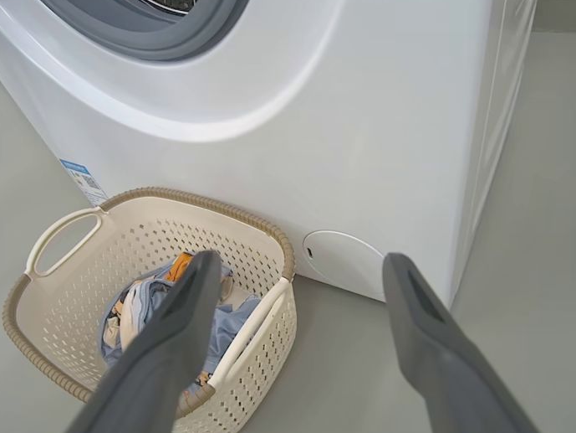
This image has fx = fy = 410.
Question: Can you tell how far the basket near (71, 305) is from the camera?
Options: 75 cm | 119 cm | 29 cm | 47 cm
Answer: 47 cm

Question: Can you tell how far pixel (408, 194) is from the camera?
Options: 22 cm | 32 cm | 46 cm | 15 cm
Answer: 32 cm

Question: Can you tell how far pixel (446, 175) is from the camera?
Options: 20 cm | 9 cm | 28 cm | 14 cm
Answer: 28 cm

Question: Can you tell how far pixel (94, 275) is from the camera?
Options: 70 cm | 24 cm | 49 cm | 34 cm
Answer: 49 cm

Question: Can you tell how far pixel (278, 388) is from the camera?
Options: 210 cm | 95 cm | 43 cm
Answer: 43 cm

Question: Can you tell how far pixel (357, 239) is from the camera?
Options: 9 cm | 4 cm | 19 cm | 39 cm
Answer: 39 cm

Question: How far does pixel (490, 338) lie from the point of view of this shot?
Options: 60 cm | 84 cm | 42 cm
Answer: 42 cm

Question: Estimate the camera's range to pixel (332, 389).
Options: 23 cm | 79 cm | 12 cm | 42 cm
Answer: 42 cm

